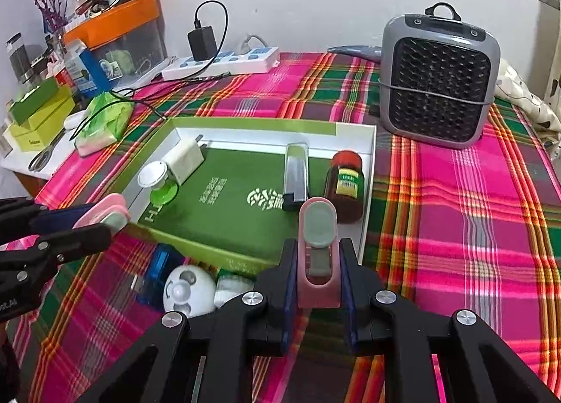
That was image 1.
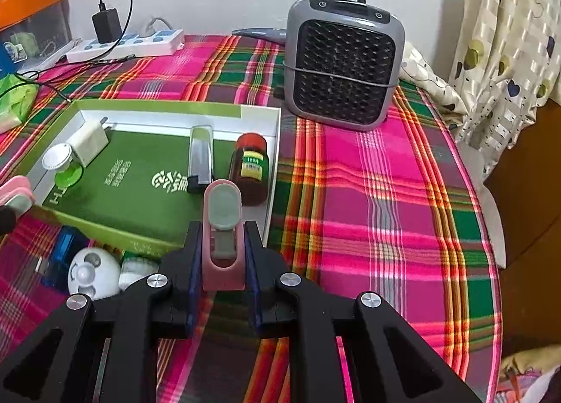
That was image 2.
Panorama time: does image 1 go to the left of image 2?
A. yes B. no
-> A
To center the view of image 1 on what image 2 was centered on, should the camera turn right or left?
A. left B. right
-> B
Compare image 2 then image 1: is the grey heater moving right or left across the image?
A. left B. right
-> B
